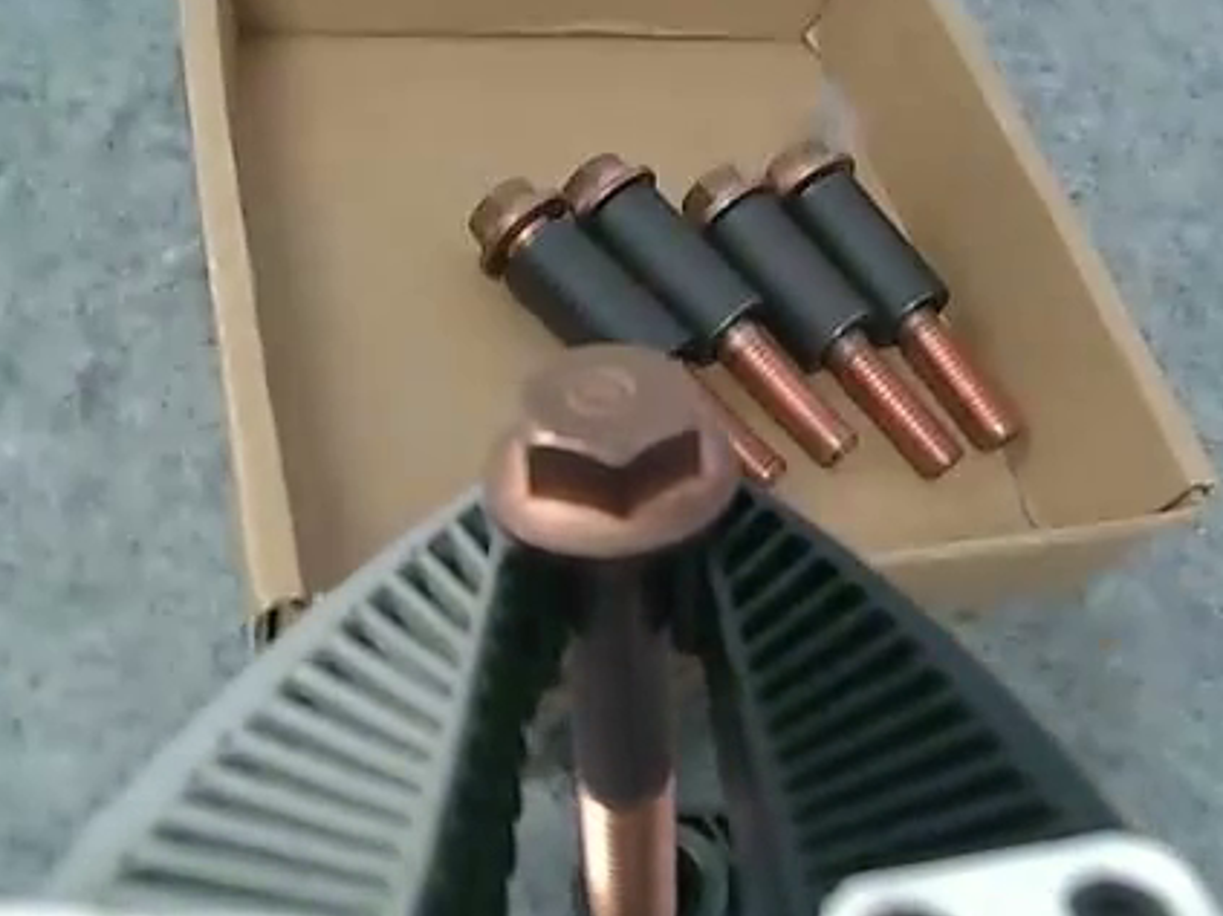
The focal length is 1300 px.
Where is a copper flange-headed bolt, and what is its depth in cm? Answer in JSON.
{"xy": [822, 316], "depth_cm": 25.6}
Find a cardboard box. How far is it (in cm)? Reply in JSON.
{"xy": [403, 41], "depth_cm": 29.1}
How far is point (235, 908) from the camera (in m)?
0.078
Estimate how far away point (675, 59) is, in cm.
31.4
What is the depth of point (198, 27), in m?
0.220
